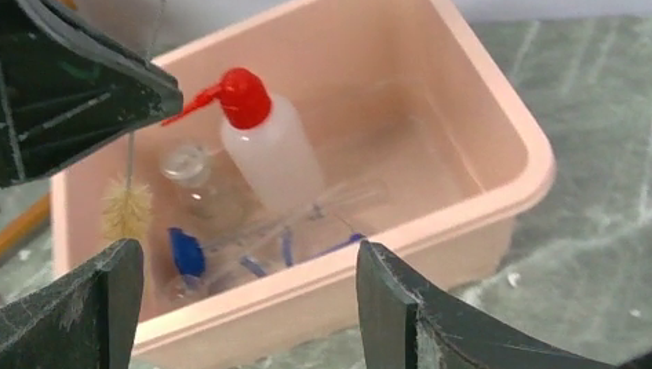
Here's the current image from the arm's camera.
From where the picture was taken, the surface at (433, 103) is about 48.1 centimeters away.
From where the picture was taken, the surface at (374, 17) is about 44.7 centimeters away.
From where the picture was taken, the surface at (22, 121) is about 21.0 centimeters away.
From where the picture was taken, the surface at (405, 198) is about 48.2 centimeters away.
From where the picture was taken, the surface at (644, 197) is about 44.6 centimeters away.
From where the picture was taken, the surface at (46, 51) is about 20.1 centimeters away.
